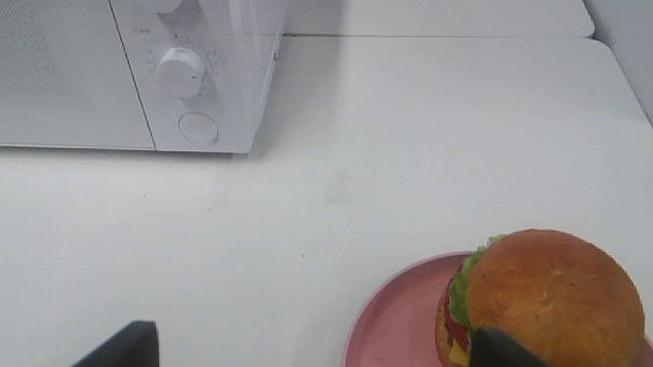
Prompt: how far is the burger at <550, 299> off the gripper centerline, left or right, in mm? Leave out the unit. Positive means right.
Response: 132

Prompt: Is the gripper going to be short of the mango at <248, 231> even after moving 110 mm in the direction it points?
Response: mango not found

